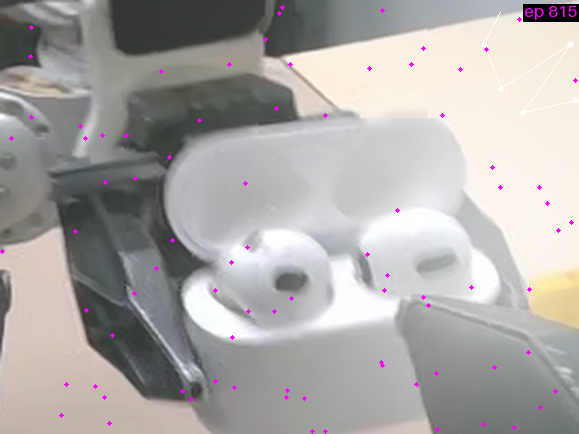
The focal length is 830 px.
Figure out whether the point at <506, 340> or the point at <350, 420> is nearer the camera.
point at <506, 340>
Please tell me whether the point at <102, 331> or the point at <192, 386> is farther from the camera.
point at <102, 331>
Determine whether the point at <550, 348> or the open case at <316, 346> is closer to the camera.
point at <550, 348>
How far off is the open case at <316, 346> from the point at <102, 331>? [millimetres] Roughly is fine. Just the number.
48
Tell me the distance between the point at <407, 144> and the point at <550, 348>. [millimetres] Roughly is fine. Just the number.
77
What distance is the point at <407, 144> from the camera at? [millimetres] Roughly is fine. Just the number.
152
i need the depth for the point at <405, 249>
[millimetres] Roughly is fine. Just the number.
138
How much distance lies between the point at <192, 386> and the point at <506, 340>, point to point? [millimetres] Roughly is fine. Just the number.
68
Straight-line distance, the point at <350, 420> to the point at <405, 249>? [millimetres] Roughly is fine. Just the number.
32
